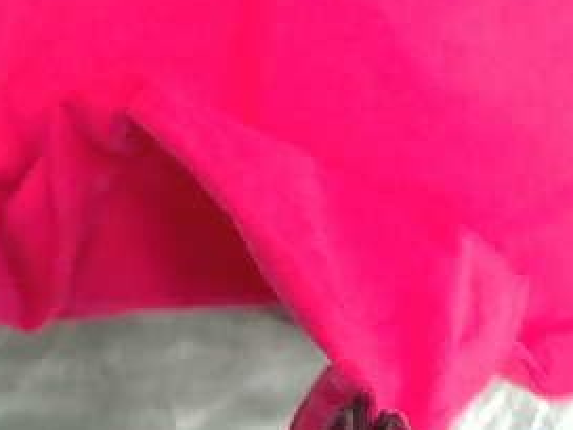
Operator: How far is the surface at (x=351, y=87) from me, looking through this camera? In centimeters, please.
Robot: 25.7
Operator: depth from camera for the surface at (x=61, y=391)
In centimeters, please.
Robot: 23.8
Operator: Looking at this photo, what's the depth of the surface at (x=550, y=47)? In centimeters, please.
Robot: 29.3
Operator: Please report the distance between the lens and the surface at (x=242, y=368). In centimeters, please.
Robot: 26.4
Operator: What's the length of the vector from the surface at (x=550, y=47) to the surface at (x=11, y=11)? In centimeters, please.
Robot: 17.9
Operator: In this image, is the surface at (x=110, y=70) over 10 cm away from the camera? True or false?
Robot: True.
